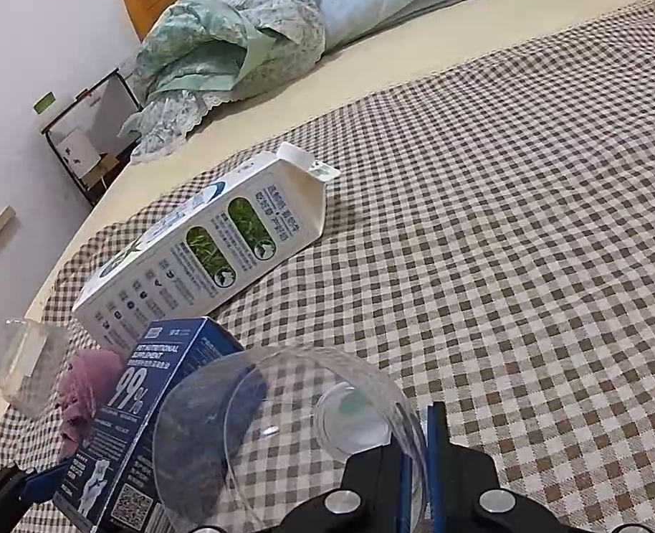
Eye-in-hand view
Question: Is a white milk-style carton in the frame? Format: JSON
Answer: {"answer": true}

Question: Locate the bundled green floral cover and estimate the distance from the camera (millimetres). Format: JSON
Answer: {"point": [223, 36], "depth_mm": 821}

